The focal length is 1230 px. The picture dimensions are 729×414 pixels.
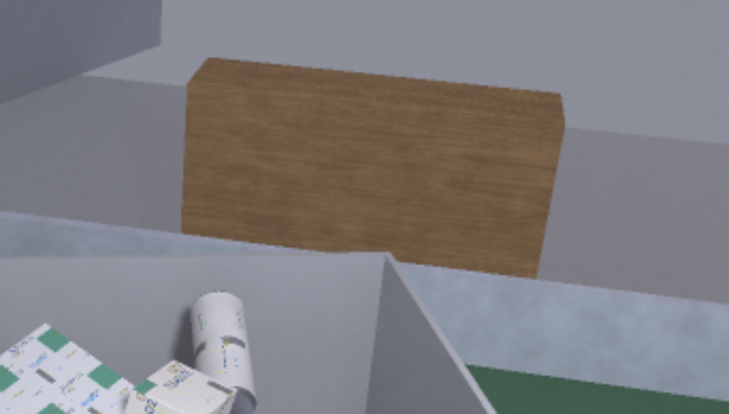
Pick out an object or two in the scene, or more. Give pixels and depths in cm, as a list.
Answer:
- box (180, 402): 100.6 cm
- can (224, 348): 113.1 cm

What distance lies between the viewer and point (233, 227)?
8.603 ft

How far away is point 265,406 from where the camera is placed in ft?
4.284

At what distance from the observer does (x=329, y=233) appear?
2.608m

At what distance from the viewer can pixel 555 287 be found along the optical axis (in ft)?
4.907

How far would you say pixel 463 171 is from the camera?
2534 millimetres
